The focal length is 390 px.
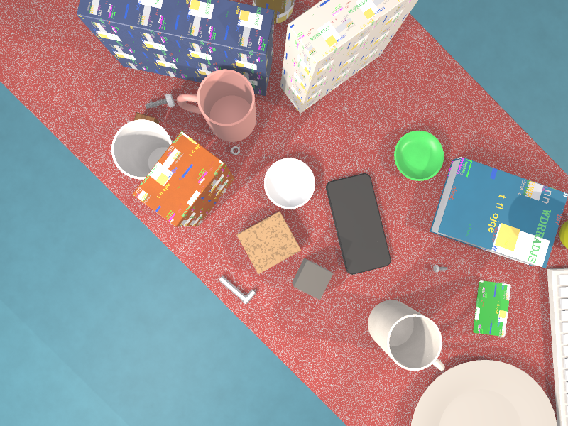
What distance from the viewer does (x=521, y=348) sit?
0.65 meters

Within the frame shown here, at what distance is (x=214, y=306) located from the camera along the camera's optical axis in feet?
4.10

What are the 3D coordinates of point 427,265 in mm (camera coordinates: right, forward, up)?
(233, 642, -86)

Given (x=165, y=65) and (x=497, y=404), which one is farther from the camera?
(x=497, y=404)

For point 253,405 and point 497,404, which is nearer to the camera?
point 497,404

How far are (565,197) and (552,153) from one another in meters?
0.85

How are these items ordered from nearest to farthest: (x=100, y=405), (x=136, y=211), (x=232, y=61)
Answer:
(x=232, y=61) < (x=136, y=211) < (x=100, y=405)

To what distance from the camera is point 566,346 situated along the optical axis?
0.63 m

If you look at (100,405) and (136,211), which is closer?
(136,211)

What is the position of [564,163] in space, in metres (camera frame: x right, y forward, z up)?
(0.942, 1.320, 0.166)

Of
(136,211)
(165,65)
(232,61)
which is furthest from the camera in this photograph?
(136,211)

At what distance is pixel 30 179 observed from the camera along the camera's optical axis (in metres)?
1.23

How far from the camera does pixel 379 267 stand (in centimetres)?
63.0

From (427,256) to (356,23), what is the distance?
381mm

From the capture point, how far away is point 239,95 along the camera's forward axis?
2.042 ft

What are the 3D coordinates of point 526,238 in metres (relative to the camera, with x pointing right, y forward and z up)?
(0.381, 0.619, -0.041)

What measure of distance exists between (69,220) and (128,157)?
829 millimetres

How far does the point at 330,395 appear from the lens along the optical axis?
629 mm

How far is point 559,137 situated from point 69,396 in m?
1.80

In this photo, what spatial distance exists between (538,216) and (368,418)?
419 mm

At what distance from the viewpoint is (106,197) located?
48.92 inches

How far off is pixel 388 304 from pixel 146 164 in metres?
0.43

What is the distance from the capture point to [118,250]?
124.0 centimetres
